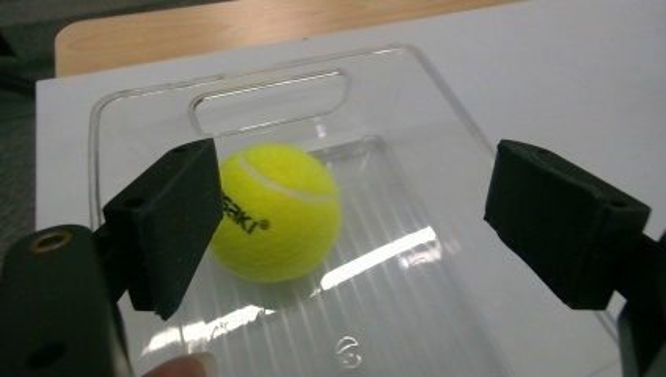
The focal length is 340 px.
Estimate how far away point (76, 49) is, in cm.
28.9
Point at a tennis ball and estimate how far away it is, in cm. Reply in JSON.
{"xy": [275, 233], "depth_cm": 14.3}
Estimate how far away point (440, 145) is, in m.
0.243
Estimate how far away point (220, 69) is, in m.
0.262
